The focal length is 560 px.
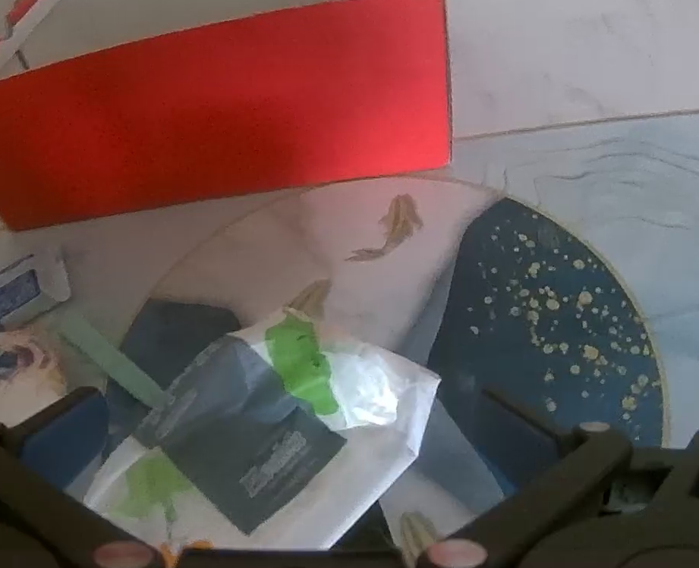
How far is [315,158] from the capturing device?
0.295 meters

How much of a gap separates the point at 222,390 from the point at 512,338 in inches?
5.06

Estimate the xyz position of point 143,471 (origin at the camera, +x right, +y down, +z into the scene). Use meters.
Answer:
(-0.059, 0.055, 0.151)

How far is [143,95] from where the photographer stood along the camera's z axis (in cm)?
25.1

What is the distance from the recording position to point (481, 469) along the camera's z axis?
202 millimetres

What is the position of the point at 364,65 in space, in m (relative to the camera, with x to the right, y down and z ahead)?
(0.009, -0.102, 0.251)

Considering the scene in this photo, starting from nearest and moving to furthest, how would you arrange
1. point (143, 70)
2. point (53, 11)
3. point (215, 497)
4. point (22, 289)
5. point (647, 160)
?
point (215, 497)
point (143, 70)
point (22, 289)
point (647, 160)
point (53, 11)

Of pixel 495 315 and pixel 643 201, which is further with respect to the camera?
pixel 643 201

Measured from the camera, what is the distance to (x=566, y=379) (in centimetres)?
22.0

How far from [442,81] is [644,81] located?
0.194 m

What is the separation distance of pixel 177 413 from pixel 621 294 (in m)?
0.199

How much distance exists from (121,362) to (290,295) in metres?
0.085

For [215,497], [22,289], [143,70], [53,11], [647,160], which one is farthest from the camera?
[53,11]

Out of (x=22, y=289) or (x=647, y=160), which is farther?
(x=647, y=160)

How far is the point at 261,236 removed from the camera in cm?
29.2

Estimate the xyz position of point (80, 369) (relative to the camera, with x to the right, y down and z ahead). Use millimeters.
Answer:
(-129, 43, 249)

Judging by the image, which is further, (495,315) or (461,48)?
(461,48)

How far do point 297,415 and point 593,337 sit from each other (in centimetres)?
13.7

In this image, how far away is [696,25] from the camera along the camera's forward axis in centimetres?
39.9

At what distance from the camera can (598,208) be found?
277 mm

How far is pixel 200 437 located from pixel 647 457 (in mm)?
124

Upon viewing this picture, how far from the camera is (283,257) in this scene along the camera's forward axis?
28.0 cm

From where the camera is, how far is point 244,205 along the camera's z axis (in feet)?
1.012
